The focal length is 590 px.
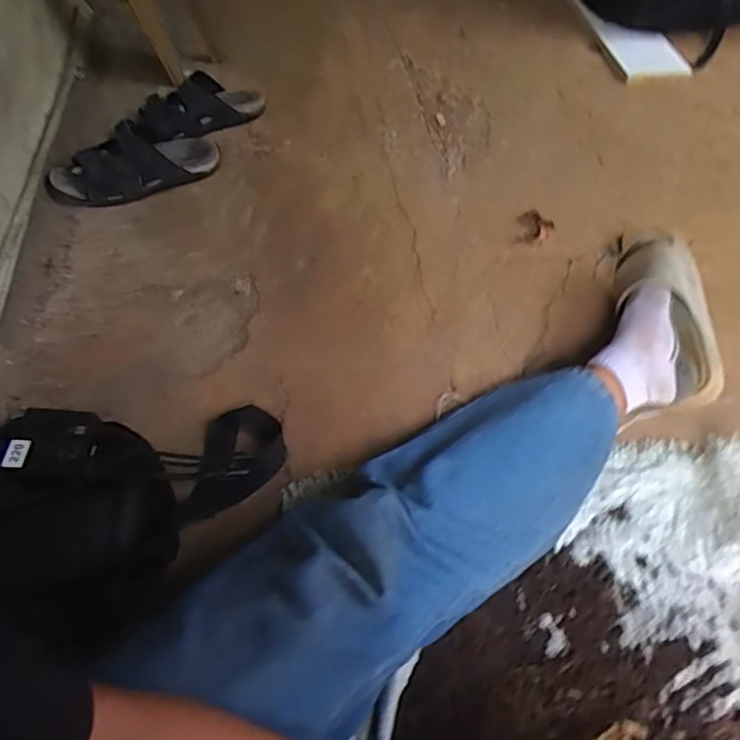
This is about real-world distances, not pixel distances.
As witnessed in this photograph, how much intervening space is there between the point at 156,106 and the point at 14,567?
0.86 metres

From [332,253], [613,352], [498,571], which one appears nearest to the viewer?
[498,571]

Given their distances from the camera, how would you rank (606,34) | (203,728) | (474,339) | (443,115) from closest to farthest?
1. (203,728)
2. (474,339)
3. (443,115)
4. (606,34)

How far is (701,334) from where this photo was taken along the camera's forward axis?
0.75 meters

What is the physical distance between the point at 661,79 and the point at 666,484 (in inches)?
42.23

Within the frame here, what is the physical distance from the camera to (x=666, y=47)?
53.46 inches

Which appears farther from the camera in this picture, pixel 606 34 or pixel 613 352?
pixel 606 34

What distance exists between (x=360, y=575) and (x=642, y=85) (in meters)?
1.32

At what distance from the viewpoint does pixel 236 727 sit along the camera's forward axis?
0.42m

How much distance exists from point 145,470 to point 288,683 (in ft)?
0.93

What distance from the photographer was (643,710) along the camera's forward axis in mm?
555

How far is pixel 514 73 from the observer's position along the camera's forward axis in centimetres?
142.1

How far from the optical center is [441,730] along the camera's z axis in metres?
0.54

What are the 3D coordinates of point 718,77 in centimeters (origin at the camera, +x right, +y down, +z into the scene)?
(79.7, -66.9, 133.9)

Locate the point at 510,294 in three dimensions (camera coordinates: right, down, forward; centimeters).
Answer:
(21.6, -11.6, 90.2)

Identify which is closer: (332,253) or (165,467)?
(165,467)

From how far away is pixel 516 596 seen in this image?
0.63 meters

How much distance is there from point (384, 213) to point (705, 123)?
75.1 centimetres

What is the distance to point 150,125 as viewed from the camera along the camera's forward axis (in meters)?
1.07

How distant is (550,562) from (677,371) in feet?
0.96

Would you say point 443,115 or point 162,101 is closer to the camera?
point 162,101

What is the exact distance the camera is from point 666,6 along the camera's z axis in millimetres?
1460

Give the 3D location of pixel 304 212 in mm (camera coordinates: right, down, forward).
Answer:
(-114, -273, 1016)
